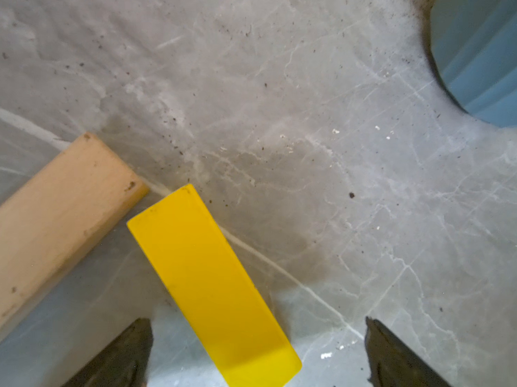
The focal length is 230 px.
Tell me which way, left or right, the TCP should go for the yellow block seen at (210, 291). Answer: The answer is left.
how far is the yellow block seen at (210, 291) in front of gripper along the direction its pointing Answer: 0.4 inches.
